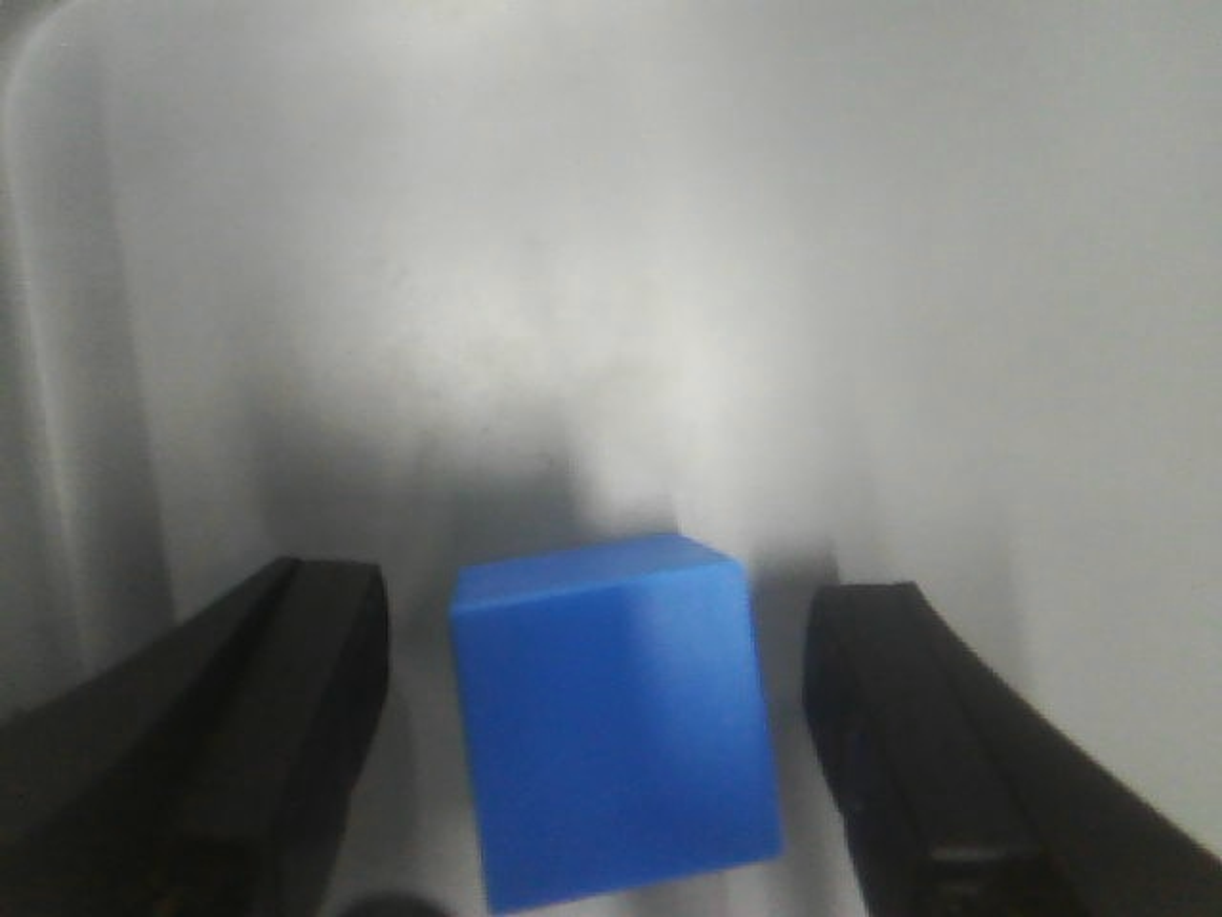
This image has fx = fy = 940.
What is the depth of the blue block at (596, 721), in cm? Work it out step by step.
Physical size ~ 3.5 cm
Edges: (468, 741), (762, 696)
Size in pixels = sqrt((762 - 468)**2 + (741 - 696)**2) = 297 px
Distance from the camera = focal length * physical size / size in pixels = 940 * 3.5 / 297 = 11.1 cm
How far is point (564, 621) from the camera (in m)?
0.109
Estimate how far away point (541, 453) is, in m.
0.140
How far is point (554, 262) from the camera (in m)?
0.139
